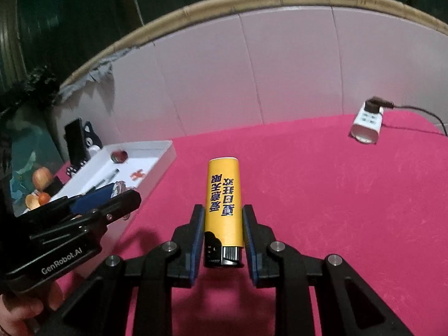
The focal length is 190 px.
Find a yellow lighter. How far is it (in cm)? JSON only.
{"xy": [224, 243], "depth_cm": 9.6}
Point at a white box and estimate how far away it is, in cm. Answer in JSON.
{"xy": [144, 151], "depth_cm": 41.7}
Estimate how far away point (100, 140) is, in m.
0.536
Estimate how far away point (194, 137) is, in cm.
45.2
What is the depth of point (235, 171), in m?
0.132
